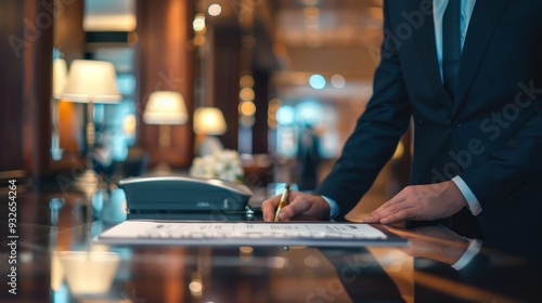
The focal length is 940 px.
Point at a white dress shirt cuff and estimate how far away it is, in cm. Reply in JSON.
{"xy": [467, 195], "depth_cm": 154.4}
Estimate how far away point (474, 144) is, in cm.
168.1
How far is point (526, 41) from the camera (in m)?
1.65
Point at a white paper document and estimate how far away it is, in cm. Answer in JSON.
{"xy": [245, 233], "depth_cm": 128.7}
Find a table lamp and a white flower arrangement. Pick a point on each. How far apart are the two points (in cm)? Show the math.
Table lamp: at (90, 93), depth ≈ 357.4 cm
White flower arrangement: at (218, 166), depth ≈ 326.4 cm
Gap in the image plane ≈ 57.5 cm
Depth gap = 357.4 − 326.4 = 31.0 cm
Total distance = √(gap in the image plane² + depth gap²) = √(57.5² + 31.0²) = 65.3 cm
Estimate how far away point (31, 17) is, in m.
3.11
